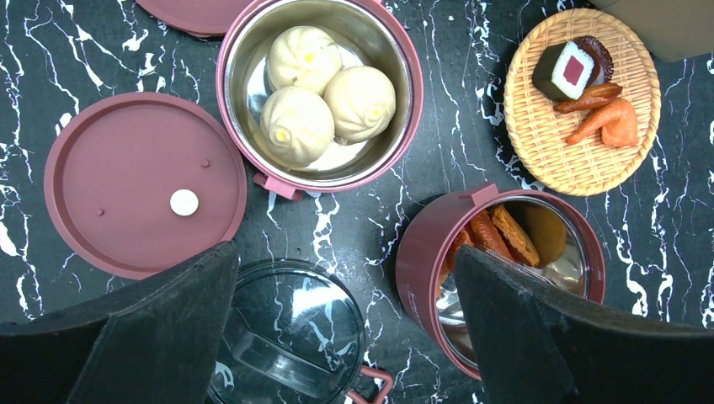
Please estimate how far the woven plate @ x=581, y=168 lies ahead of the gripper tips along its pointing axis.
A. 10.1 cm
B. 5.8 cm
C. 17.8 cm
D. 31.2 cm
C
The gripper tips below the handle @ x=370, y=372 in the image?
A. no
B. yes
A
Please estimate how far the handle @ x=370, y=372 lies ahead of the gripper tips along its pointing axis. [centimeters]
1.4 cm.
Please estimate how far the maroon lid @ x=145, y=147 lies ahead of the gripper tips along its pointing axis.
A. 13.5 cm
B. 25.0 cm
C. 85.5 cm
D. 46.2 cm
A
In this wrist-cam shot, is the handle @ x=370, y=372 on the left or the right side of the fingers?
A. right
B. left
A
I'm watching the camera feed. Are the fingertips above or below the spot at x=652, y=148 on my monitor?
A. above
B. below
B
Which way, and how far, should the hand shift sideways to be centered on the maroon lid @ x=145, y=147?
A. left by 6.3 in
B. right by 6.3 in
A
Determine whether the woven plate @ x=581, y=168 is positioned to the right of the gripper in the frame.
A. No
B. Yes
B
